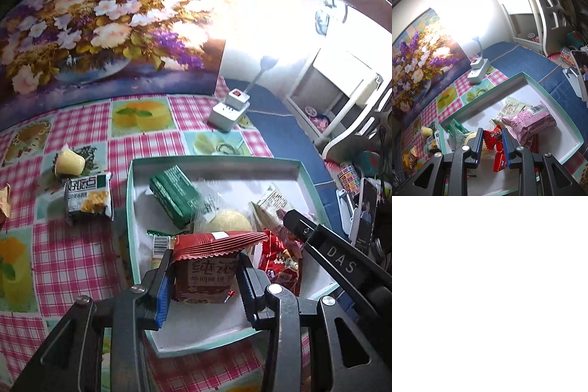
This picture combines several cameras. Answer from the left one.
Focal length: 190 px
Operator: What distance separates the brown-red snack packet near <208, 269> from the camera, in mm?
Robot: 104 mm
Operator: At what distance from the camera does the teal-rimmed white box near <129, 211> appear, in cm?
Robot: 19.0 cm
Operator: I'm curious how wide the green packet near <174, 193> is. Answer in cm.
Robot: 4.5 cm
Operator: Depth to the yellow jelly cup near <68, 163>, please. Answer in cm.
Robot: 19.2 cm
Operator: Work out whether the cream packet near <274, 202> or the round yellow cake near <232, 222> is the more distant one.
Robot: the cream packet
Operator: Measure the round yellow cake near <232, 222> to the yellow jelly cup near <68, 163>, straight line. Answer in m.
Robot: 0.222 m
